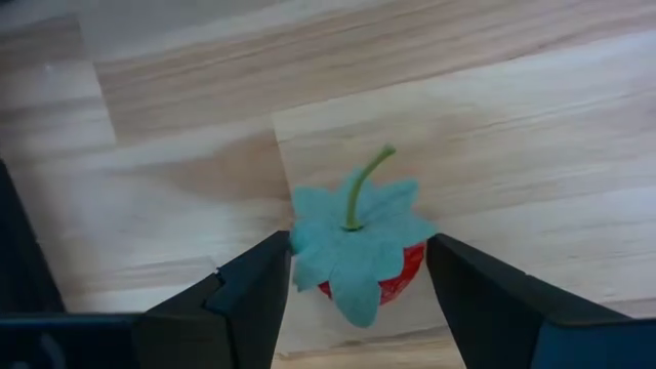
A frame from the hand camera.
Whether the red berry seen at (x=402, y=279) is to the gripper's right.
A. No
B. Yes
B.

